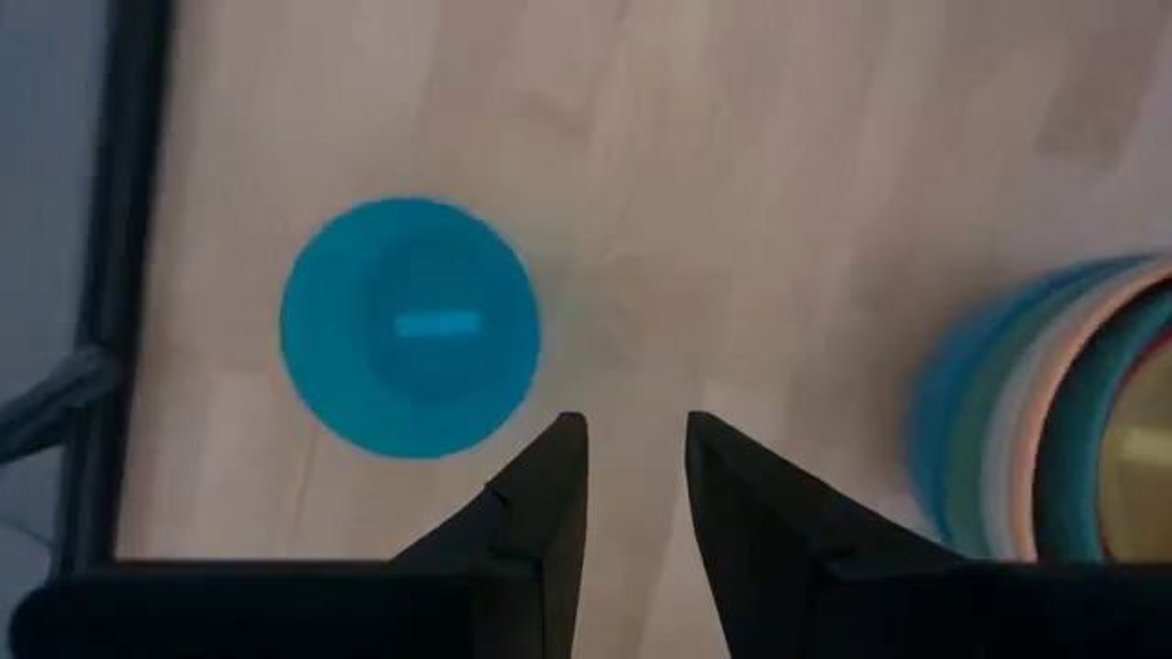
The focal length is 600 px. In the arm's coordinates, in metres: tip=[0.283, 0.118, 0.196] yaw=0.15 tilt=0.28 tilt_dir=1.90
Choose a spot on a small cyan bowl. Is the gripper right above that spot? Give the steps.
Small cyan bowl: at (411, 328)
Where the gripper would land: (630, 345)
Gap right in the picture ≈ -0.114 m
Gap up in the picture ≈ 0.008 m
Picture right, in the arm's axes = (cos(yaw), sin(yaw)) = (cos(0.15), sin(0.15)) = (0.989, 0.149)
Picture up, in the arm's axes = (-sin(yaw), cos(yaw)) = (-0.149, 0.989)
Move = gap right × picture right + gap up × picture up = -0.114 × (0.989, 0.149) + 0.008 × (-0.149, 0.989) = (-0.114, -0.009) m
New position = tip + move = (0.283, 0.118) + (-0.114, -0.009) = (0.169, 0.109) m
Distance to move = √((-0.114)² + (-0.009)²) = 0.114 m
Lined up (within 0.02 m)? 0.114 ≥ 0.02, so no
